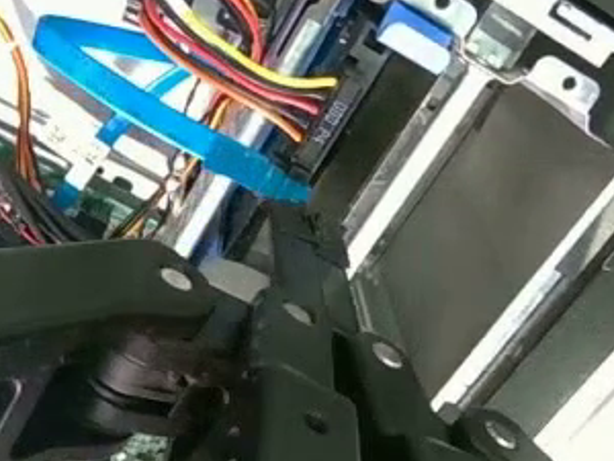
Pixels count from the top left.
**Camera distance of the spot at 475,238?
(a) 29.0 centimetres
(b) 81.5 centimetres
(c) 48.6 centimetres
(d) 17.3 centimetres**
(a)

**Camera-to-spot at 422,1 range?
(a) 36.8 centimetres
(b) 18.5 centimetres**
(b)

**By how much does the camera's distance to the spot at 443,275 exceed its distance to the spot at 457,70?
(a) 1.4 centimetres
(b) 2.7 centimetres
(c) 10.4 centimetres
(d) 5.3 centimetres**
(c)

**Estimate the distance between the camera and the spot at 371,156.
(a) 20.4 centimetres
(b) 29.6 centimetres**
(a)

